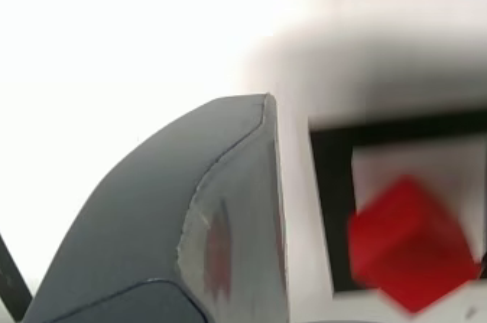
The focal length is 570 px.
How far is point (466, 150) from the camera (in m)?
0.257
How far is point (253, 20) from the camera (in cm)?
23.2
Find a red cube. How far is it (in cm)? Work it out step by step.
Location: (409, 245)
Edges: (368, 203), (442, 296)
Span in the image = √((442 - 368)² + (296 - 203)²) = 119 px
Physical span ≈ 5.3 cm
Distance from the camera = focal length · physical span / span in the image = 570 · 5.3 / 119 = 25.4 cm
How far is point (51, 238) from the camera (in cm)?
29.7
